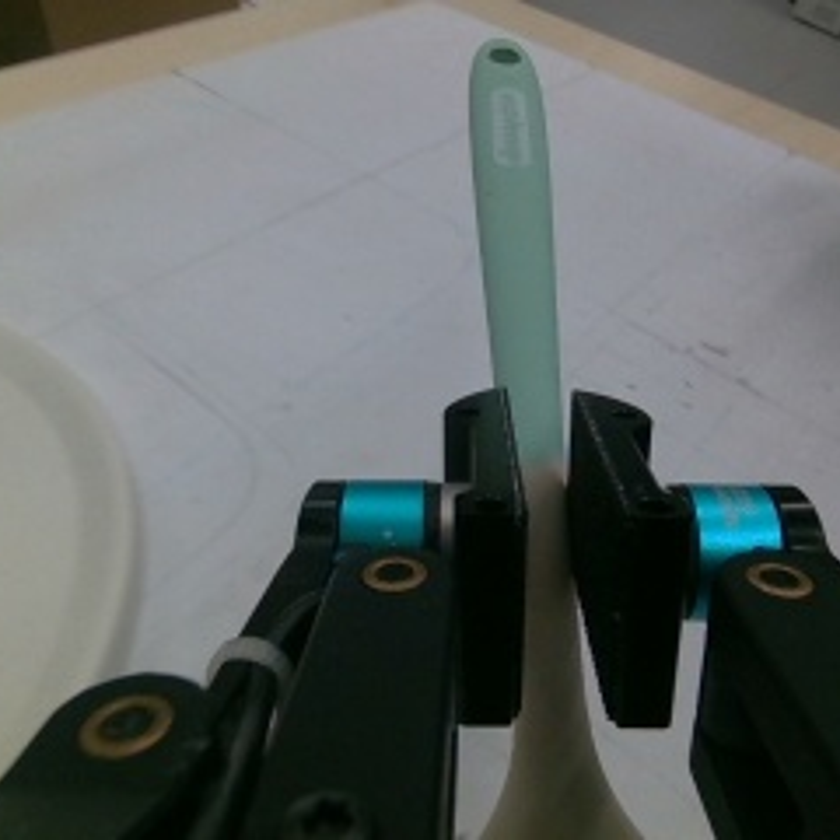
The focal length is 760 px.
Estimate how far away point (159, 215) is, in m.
0.290
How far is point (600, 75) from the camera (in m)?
0.448
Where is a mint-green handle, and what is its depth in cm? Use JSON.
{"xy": [509, 127], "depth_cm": 13.2}
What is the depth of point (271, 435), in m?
0.223
